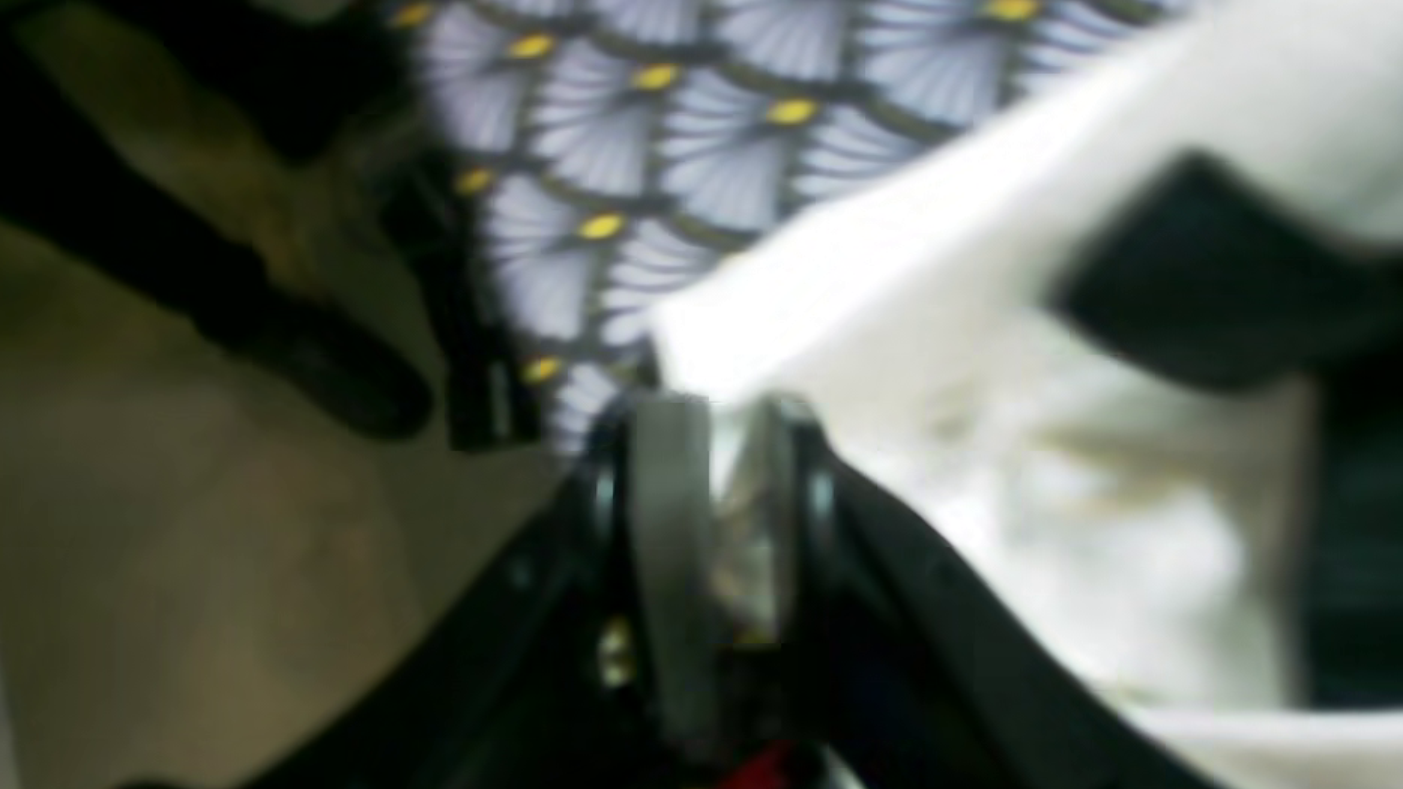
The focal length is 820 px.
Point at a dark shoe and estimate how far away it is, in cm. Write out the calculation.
Position in the image: (308, 343)
Edges: (307, 396), (353, 323)
Size in pixels = √((353 − 307)² + (396 − 323)²) = 86 px
Actual size ≈ 10.2 cm
Distance = focal length × actual size ÷ size in pixels = 820 × 10.2 ÷ 86 = 97.3 cm
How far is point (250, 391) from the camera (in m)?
1.065
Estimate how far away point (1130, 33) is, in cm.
13.0
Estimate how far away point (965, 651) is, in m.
0.070
